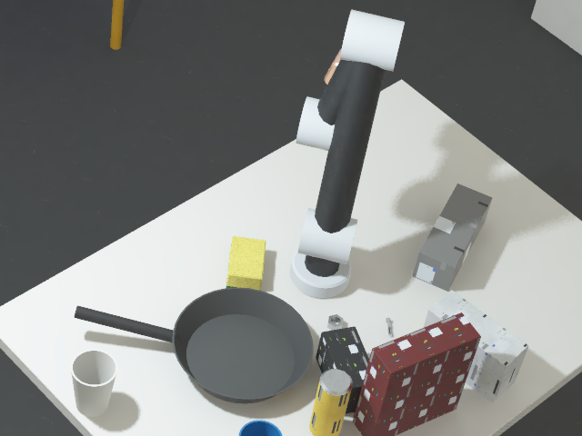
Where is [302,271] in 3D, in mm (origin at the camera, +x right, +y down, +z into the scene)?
(20, 95, 2817)

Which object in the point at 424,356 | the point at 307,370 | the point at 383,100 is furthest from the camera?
the point at 383,100

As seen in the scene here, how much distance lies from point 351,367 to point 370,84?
18.56 inches

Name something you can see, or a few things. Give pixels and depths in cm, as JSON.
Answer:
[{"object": "box", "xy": [452, 237], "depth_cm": 287.4}, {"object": "pan", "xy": [231, 342], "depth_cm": 272.6}]

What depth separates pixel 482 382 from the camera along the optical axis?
270.5 cm

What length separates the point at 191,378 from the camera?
261.3 cm

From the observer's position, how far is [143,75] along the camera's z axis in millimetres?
4088

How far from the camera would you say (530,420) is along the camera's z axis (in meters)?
3.493

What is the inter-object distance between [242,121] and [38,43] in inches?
22.90

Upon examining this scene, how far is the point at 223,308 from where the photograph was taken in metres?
2.761

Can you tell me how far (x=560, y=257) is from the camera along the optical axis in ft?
9.743

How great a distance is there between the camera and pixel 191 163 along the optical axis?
12.786 feet

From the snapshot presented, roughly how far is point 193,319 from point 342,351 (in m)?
0.269

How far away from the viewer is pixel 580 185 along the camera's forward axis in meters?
4.020

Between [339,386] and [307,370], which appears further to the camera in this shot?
[307,370]

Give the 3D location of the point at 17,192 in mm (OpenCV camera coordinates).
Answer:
(-648, -61, 3758)

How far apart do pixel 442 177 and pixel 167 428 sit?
0.809 meters

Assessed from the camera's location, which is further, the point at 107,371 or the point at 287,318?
the point at 287,318
